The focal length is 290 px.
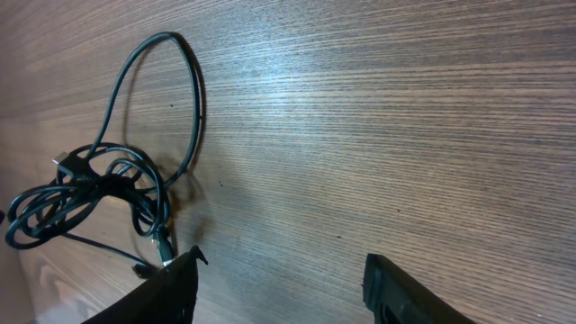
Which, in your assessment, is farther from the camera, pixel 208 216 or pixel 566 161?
pixel 208 216

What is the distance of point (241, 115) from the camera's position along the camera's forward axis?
239 mm

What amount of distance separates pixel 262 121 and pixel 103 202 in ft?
1.01

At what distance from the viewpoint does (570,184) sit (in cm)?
13.9

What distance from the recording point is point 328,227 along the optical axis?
0.22 meters

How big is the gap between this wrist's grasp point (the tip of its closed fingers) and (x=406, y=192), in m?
0.12

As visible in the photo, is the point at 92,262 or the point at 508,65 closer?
the point at 508,65

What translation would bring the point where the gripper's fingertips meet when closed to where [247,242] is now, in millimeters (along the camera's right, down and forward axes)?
(-34, 39, 172)

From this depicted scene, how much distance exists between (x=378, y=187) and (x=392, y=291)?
0.12m

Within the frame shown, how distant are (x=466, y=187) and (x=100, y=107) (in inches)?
15.34

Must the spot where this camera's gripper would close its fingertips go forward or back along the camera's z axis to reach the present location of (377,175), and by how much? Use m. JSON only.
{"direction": "forward", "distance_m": 0.094}

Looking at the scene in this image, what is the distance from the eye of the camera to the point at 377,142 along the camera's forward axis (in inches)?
7.26

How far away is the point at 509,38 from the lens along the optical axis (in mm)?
140

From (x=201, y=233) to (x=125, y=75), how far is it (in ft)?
0.62

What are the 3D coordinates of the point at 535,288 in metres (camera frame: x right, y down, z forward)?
(0.135, 0.068, 0.155)

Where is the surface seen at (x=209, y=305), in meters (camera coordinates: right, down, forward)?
(-0.084, 0.159, 0.320)

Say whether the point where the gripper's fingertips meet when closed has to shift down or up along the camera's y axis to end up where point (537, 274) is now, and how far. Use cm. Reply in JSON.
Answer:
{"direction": "down", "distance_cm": 2.5}

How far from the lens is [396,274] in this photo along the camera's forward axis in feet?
0.25

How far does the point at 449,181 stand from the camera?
0.17 meters

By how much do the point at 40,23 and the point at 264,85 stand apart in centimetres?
38.1

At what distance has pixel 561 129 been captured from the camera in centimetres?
13.7

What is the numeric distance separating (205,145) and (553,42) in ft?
0.79

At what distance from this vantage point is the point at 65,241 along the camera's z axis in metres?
0.52

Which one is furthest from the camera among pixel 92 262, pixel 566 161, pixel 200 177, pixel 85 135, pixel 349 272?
pixel 92 262

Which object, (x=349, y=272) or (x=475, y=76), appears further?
(x=349, y=272)

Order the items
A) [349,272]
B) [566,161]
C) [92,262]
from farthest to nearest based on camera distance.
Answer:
1. [92,262]
2. [349,272]
3. [566,161]

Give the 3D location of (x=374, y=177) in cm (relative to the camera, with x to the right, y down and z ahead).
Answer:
(5.9, 1.1, 19.0)
